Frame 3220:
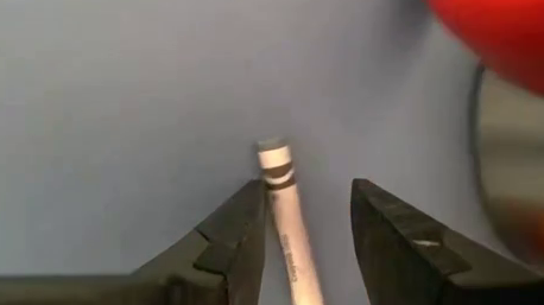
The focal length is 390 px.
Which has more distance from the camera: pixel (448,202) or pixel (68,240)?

pixel (448,202)

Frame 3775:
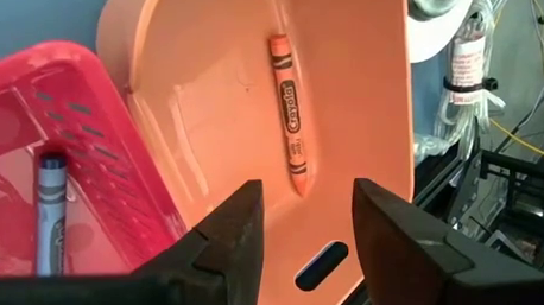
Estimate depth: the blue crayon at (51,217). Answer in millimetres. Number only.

129

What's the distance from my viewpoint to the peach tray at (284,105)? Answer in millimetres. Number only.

191

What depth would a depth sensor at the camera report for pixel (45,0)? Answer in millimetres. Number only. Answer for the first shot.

96

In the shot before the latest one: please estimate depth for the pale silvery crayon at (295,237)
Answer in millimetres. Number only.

116

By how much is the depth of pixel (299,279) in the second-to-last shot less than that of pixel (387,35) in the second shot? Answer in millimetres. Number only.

38

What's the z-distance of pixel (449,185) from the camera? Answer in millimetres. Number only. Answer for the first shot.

144

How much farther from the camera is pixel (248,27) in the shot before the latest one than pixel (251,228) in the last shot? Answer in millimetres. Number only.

35

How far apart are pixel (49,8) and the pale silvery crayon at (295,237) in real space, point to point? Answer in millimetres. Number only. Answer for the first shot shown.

91

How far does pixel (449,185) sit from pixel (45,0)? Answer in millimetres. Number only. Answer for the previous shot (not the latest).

142

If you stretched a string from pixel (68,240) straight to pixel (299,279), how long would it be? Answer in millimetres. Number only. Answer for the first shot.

65

